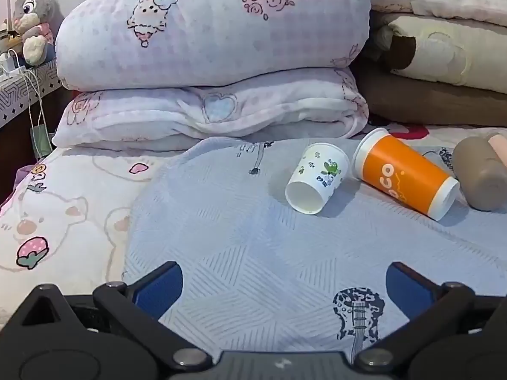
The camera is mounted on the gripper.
<question>If a point cloud filter discards everything nearer than a cutoff distance, which of the white leaf-print cup or the plush rabbit could survive while the other is cut?</question>
<answer>The plush rabbit.</answer>
<question>Which side of centre would the plush rabbit appear on in a copy of this photo wrongly mirrored left-to-right once, left or right?</question>
<answer>Right.</answer>
<question>Someone ordered these by distance from the lens, farthest first: the white leaf-print cup, then the plush rabbit. Is that wrong or correct?</question>
<answer>Wrong.</answer>
<question>Which direction, left or right, should a viewer glance to move from the white leaf-print cup over to the plush rabbit in this picture?</question>
<answer>Left.</answer>
